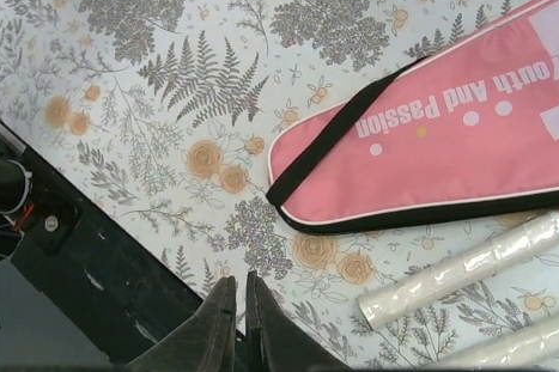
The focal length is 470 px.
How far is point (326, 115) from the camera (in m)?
0.42
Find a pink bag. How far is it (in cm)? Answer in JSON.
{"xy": [509, 122], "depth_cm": 36.3}
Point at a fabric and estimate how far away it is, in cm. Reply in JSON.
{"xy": [155, 80], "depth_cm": 51.7}
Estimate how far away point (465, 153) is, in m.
0.37
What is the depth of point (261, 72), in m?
0.47
